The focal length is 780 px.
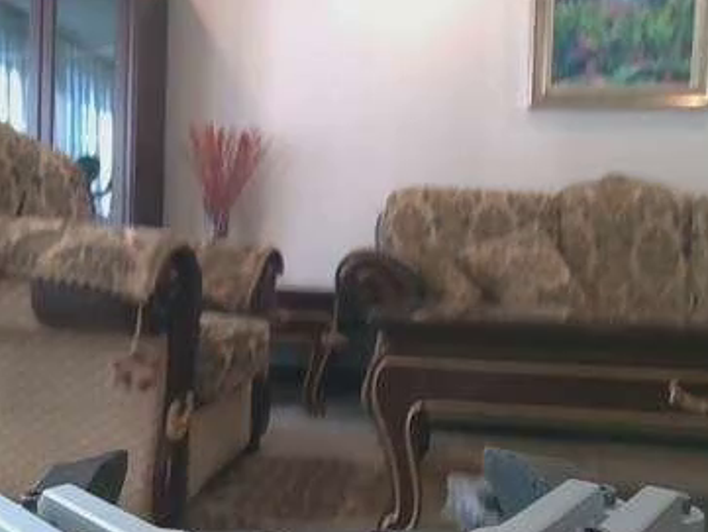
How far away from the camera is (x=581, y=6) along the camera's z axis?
146.02 inches

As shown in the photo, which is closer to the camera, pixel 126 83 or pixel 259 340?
pixel 259 340

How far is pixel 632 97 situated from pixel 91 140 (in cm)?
251.3

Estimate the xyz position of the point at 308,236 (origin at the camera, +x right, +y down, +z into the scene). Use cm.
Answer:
(-22.7, -14.3, 383.4)

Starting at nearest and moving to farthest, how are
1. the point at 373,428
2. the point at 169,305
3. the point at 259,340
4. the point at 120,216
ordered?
the point at 169,305, the point at 259,340, the point at 373,428, the point at 120,216

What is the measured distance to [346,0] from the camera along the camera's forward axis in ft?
12.569

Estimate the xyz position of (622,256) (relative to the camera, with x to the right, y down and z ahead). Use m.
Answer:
(1.117, -0.038, 3.388)

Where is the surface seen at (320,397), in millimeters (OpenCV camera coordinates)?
(-134, 518, 3043)

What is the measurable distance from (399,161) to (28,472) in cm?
259.2

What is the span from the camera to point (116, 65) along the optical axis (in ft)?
11.577

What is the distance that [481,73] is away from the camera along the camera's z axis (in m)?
3.765

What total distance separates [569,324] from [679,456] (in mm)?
1354

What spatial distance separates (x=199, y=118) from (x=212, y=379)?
2.378m

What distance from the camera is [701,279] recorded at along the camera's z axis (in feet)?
10.994

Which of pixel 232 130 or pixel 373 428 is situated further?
pixel 232 130

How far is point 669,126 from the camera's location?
3678 millimetres

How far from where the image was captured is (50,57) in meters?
3.554

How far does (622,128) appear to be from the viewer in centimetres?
369.9

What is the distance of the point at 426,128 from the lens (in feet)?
12.427

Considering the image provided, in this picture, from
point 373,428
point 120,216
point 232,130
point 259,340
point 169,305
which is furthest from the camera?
point 232,130

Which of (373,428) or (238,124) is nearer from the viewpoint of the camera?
(373,428)

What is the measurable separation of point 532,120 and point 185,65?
1.725 m

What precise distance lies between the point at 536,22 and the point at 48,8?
7.503ft
